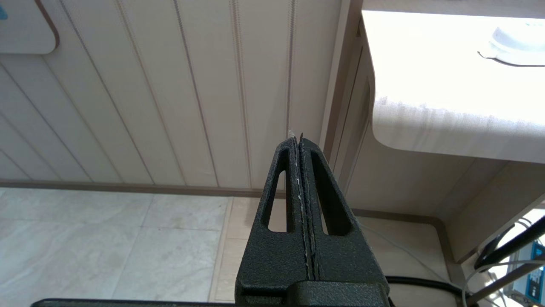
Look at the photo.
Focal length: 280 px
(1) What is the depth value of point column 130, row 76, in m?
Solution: 0.701 meters
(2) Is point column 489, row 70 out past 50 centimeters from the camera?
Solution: no
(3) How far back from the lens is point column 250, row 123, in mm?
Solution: 798 millimeters
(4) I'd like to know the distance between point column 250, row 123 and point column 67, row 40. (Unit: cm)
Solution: 47.0 centimeters
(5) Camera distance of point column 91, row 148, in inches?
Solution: 35.7 inches
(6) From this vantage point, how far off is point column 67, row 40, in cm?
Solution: 63.8 centimeters
